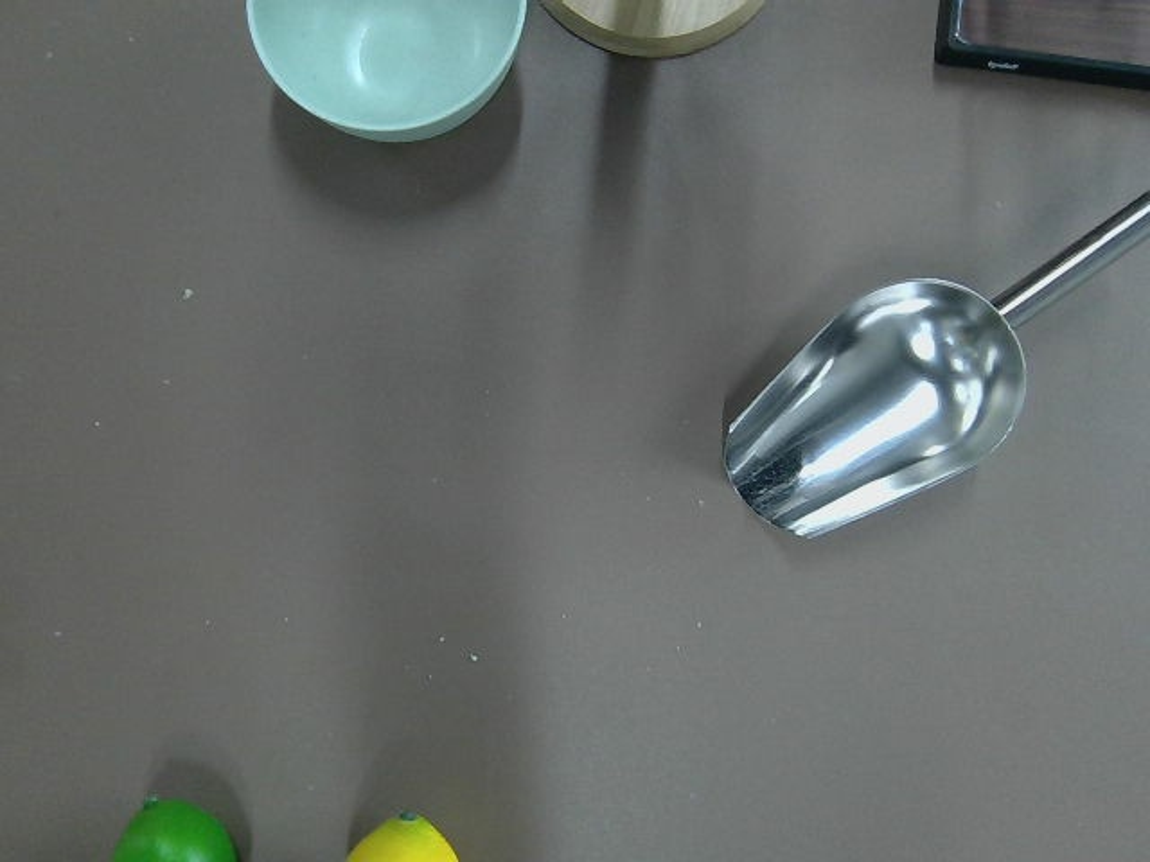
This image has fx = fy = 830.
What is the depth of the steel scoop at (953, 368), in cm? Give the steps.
True size ≈ 9.2 cm
Opposite edges: (913, 280), (992, 452)
Size in pixels = √((992 − 913)² + (452 − 280)²) = 189 px
Depth = focal length × true size ÷ size in pixels = 830 × 9.2 ÷ 189 = 40.4 cm
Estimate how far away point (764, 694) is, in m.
0.431
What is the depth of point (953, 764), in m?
0.427
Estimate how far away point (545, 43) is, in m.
0.454
